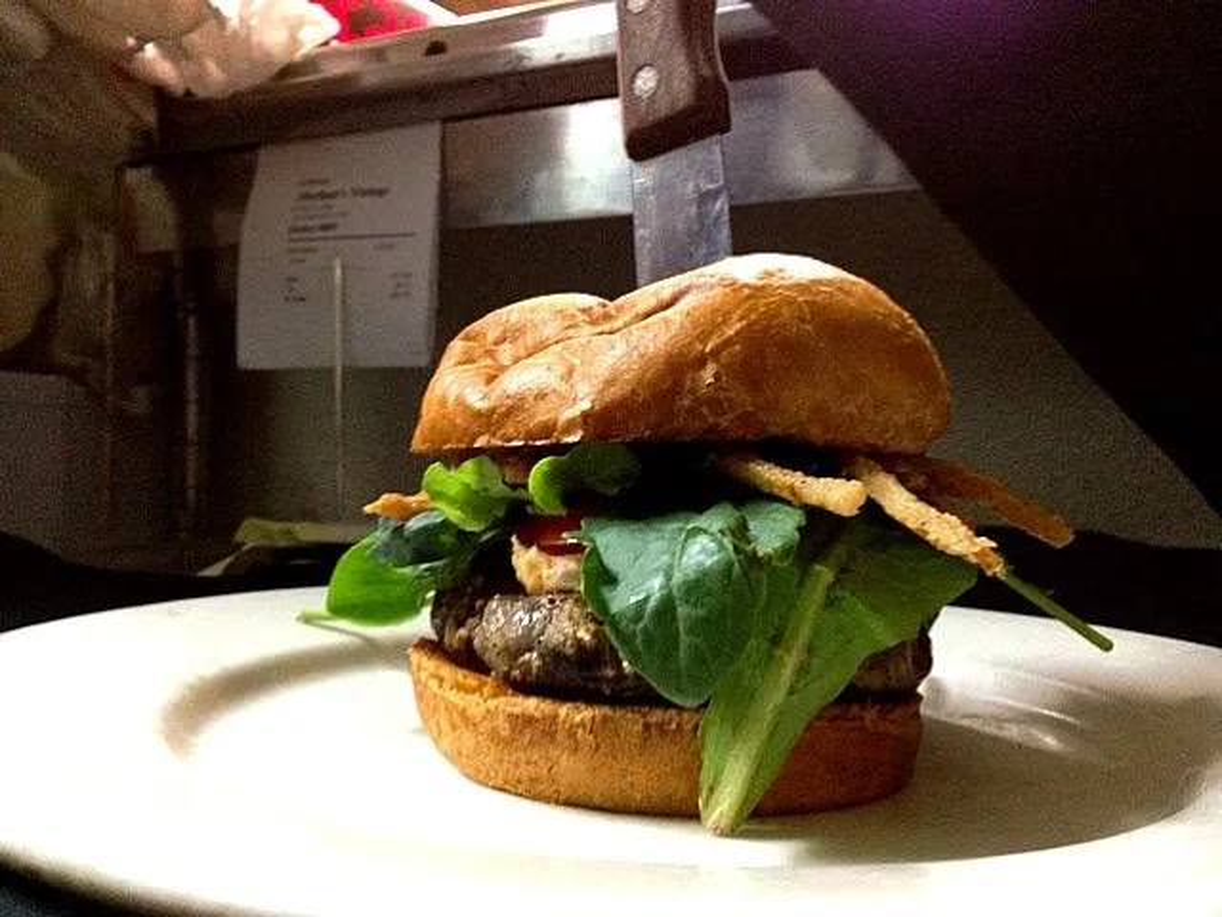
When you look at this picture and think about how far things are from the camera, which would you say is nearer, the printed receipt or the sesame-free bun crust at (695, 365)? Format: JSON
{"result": "sesame-free bun crust"}
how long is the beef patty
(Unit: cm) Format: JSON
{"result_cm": 10.1}
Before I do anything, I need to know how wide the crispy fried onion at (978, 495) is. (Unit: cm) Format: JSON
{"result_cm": 0.7}
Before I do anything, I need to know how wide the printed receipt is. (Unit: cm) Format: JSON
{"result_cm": 7.2}
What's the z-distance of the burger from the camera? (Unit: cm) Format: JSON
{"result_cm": 38.0}
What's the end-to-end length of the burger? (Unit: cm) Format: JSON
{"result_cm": 15.3}
